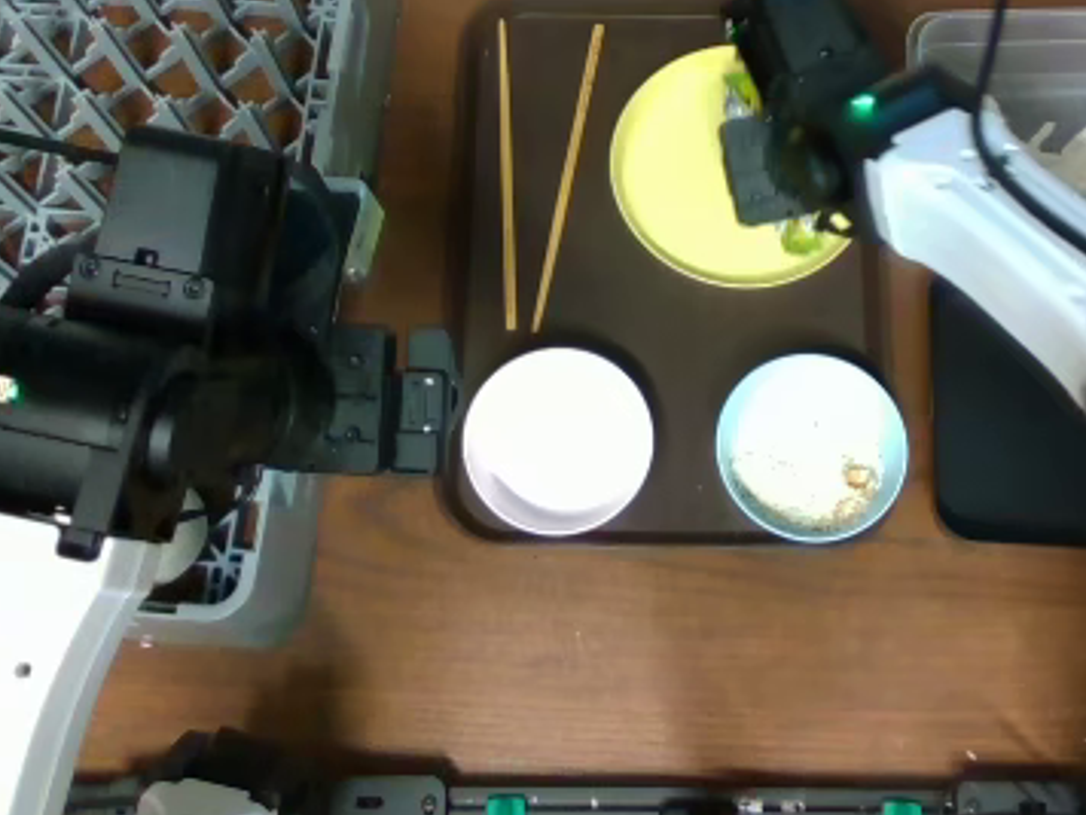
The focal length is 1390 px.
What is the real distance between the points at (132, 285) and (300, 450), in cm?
13.4
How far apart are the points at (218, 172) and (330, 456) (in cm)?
15.7
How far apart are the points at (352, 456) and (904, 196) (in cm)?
26.3
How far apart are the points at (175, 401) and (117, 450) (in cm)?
2.5
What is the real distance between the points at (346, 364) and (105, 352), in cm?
16.6
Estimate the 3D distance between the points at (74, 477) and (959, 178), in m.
0.371
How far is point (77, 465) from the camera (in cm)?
41.0
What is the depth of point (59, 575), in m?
0.403
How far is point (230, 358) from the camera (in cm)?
51.5
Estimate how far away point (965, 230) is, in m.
0.580
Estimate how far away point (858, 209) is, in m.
0.657
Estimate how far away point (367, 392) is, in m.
0.583
